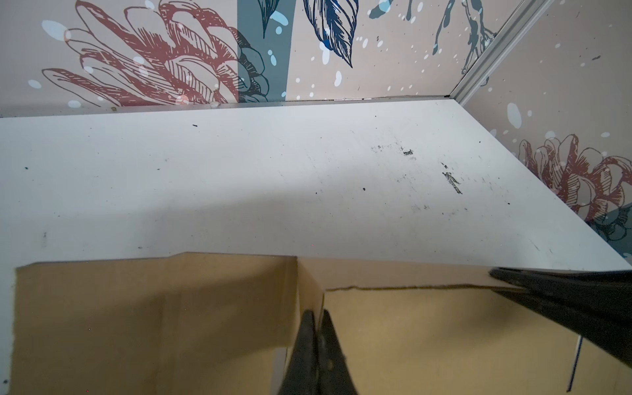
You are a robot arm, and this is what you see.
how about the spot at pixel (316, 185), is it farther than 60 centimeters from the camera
no
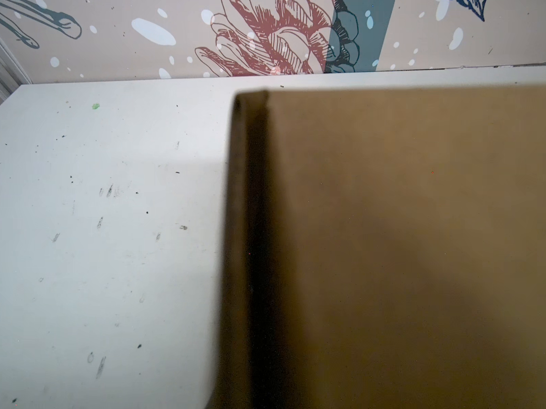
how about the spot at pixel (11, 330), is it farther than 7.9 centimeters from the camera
yes
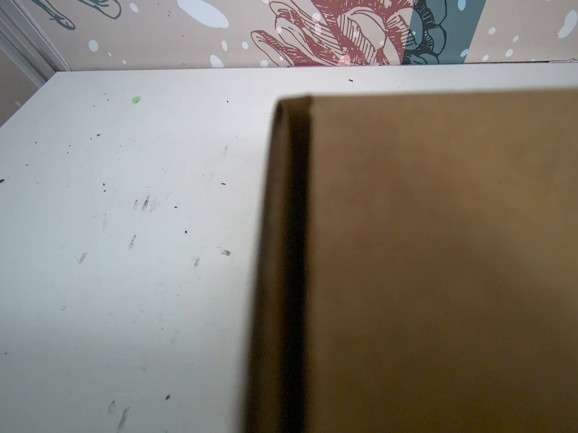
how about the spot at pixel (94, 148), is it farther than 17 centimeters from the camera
yes
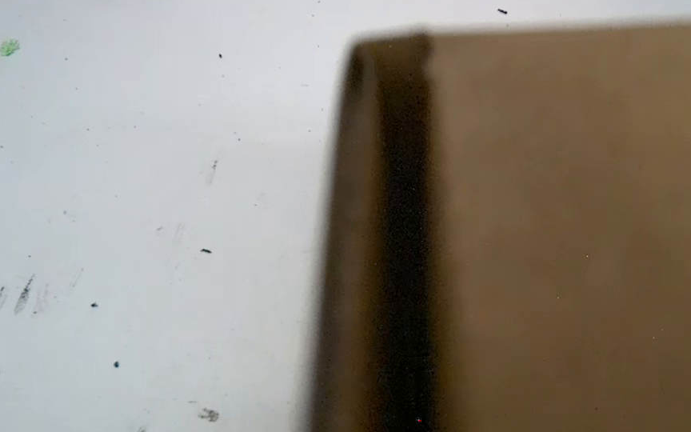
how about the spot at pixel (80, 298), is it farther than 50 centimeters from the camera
no
